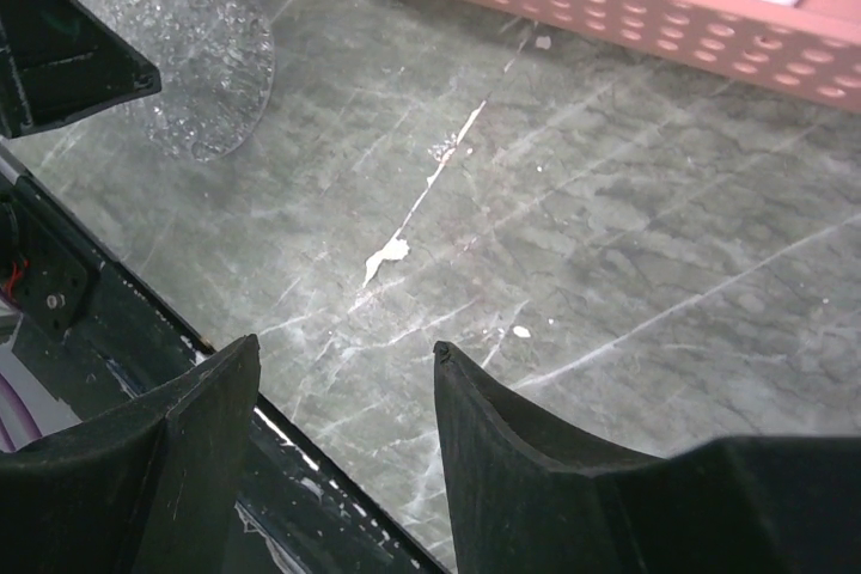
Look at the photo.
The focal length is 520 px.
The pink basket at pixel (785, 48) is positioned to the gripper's right.
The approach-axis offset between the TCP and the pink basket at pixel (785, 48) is 8.3 centimeters.
